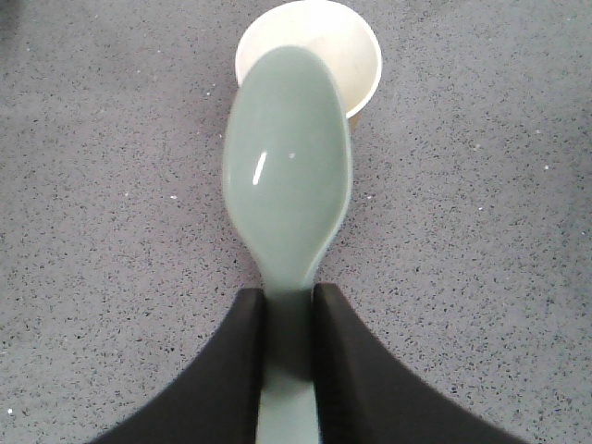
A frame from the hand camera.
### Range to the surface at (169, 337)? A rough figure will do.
approx. 0.35 meters

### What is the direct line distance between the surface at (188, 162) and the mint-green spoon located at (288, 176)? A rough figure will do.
approx. 0.27 meters

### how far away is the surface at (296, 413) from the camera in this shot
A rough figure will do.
approx. 0.12 meters

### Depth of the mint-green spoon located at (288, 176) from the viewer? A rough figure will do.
approx. 0.15 meters

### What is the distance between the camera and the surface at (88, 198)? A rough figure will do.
approx. 0.39 meters

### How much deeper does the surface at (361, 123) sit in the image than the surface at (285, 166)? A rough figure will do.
approx. 0.26 meters

